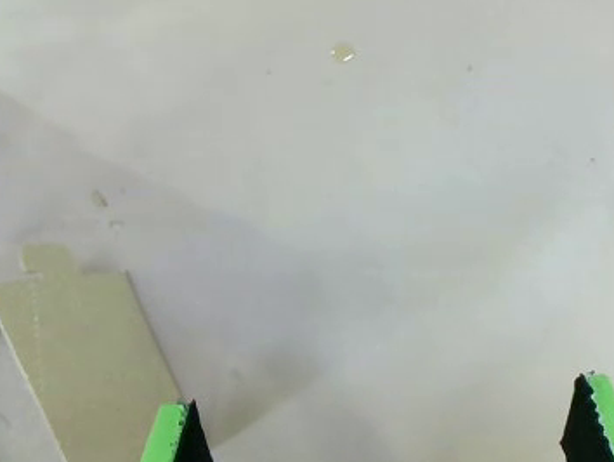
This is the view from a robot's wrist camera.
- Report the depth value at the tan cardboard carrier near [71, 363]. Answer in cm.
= 18.4
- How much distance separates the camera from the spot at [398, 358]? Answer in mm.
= 231
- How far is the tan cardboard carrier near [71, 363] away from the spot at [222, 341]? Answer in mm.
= 73
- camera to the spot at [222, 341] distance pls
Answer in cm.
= 24.5
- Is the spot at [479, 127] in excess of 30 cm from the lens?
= No
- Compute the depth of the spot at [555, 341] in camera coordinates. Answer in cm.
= 21.9
